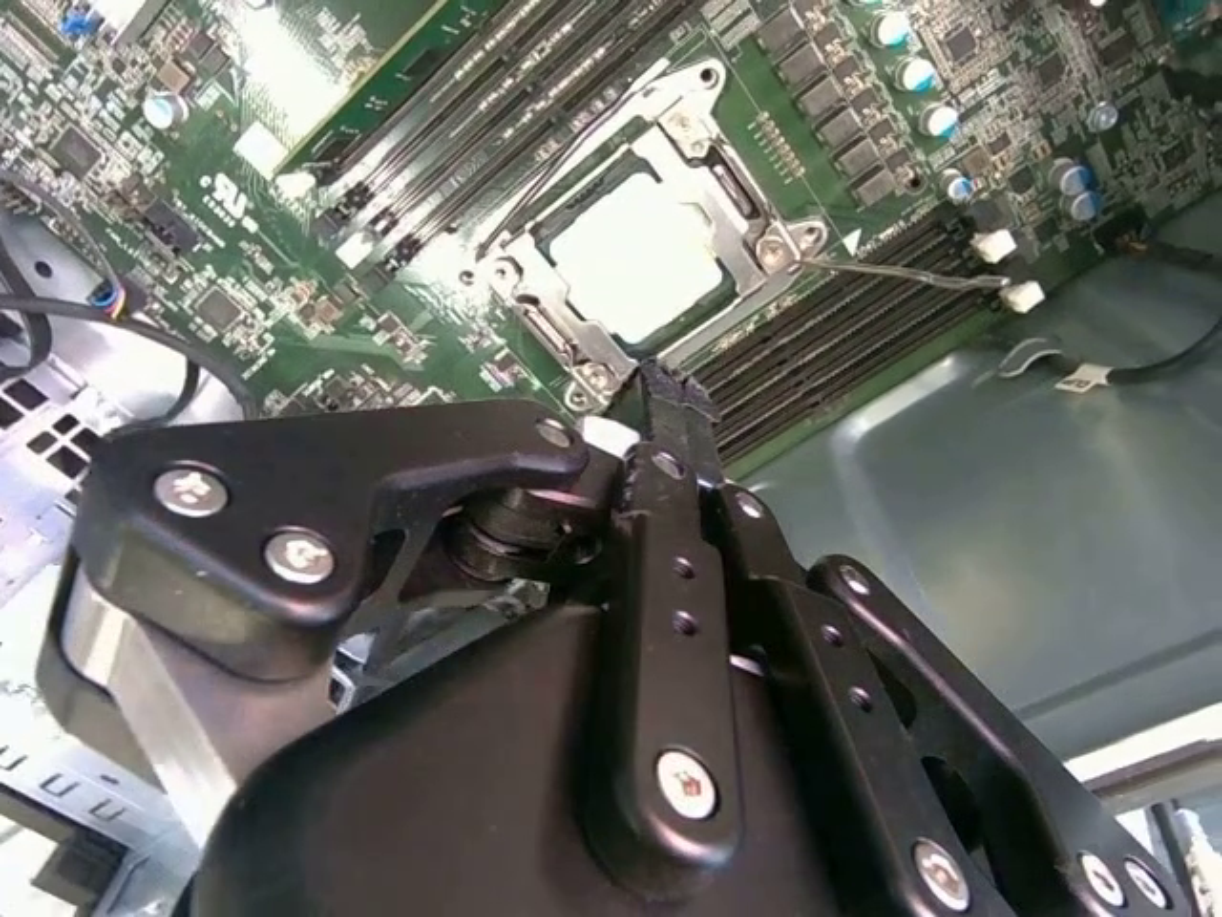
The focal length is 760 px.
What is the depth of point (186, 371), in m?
0.27
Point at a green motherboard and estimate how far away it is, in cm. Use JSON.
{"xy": [294, 170], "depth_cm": 20.4}
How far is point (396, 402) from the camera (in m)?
0.27
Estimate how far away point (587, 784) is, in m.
0.07
